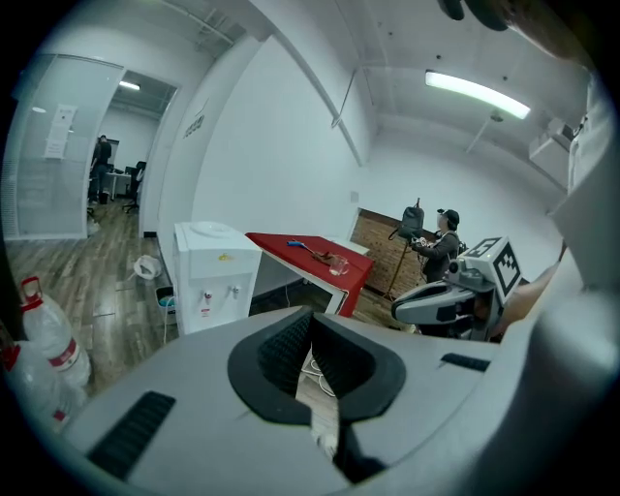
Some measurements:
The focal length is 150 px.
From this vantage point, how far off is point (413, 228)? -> Close to 174 cm.
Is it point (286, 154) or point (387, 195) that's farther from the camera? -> Point (387, 195), it's more distant.
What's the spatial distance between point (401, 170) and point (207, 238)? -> It comes to 298 cm.
